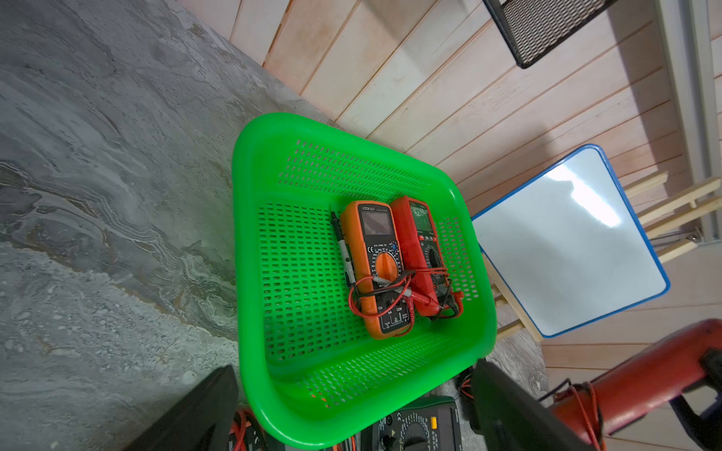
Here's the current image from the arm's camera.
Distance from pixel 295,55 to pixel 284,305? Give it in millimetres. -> approx. 326 mm
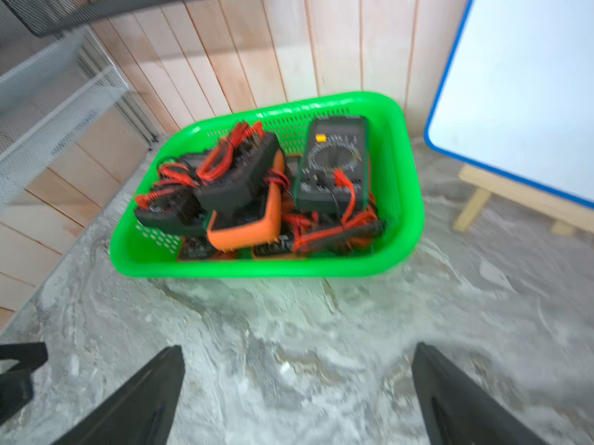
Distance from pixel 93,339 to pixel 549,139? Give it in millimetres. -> approx. 605 mm
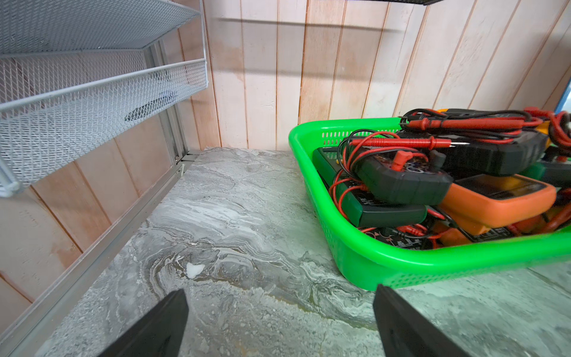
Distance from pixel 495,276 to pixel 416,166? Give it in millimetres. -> approx. 177 mm
